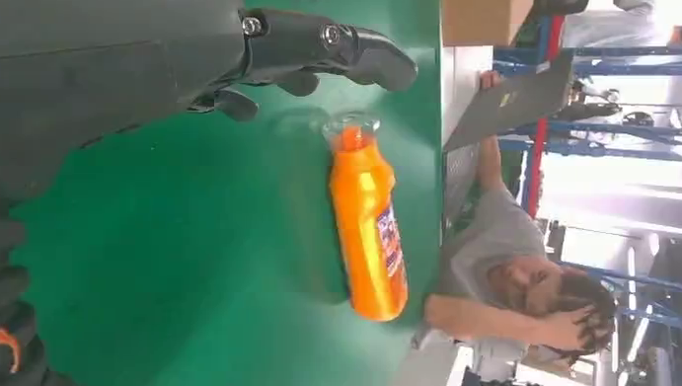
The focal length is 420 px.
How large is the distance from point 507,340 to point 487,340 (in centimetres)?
4.0

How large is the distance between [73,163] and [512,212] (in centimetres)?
111.0

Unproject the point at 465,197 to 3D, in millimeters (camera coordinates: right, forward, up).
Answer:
(328, 1135, -14)

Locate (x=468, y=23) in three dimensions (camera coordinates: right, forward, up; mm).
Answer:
(220, 744, 295)

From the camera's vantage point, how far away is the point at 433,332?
36.41 inches

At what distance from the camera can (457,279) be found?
1030 millimetres

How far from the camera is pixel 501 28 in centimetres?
72.8

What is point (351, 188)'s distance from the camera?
17.86 inches

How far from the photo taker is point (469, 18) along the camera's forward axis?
738 millimetres

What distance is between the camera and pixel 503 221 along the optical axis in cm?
112.6

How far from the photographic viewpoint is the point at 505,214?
114.5cm

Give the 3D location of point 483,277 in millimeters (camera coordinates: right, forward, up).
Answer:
(340, 1026, -205)

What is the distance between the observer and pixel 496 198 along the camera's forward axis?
1.188 metres

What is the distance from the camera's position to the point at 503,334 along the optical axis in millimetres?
870
